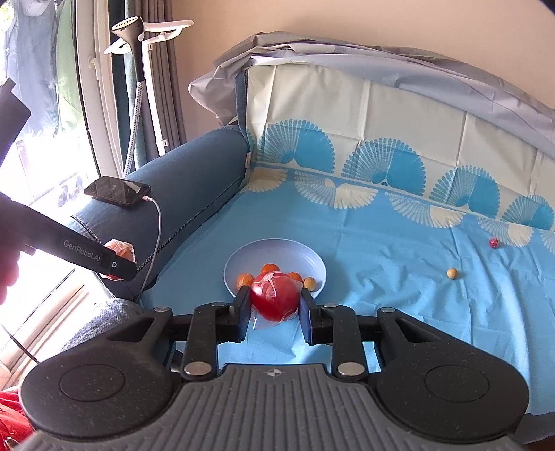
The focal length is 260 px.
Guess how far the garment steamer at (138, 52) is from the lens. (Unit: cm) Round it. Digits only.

65

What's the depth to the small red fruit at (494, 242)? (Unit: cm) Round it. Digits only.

53

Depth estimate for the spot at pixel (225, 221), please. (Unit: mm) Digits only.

649

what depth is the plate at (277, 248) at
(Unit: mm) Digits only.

562

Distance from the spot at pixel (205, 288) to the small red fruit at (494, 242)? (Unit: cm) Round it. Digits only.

74

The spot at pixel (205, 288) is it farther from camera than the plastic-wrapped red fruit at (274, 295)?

yes

